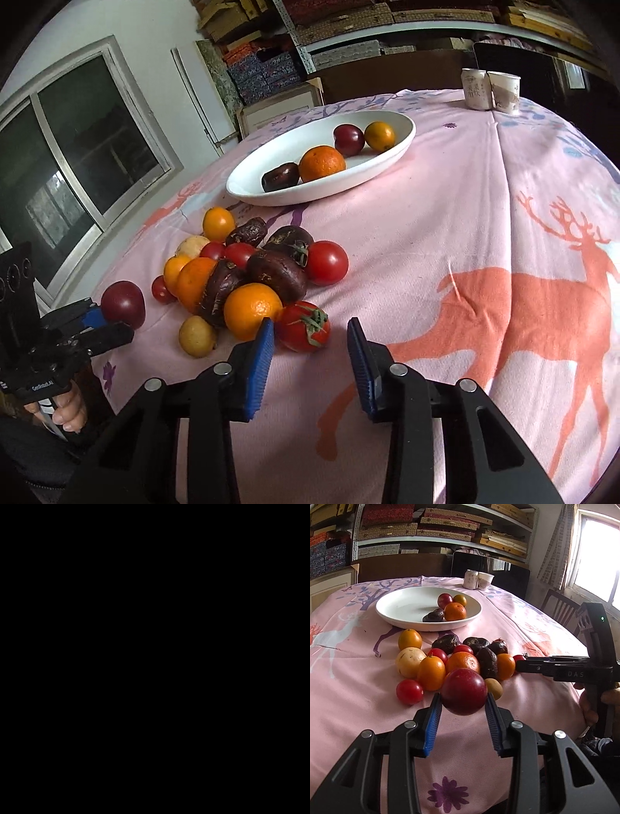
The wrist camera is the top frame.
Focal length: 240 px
Edge to edge, how wide is the red tomato seen at column 304, row 326 (centimetres)?
Answer: Maybe 2.7 cm.
Where along the depth axis is the red tomato seen at column 304, row 326, counting from the camera (centimetres)?
Answer: Roughly 11.5 cm.
